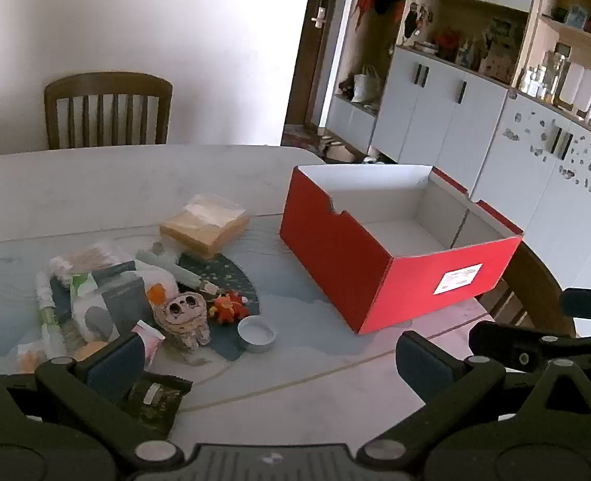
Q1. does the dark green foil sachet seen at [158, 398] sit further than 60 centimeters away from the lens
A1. no

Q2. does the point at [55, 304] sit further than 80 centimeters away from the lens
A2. no

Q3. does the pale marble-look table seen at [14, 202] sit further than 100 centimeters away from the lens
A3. no

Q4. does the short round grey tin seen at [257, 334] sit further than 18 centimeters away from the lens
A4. yes

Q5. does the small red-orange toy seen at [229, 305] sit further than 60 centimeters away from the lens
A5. no

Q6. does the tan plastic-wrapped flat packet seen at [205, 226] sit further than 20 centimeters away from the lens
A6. yes

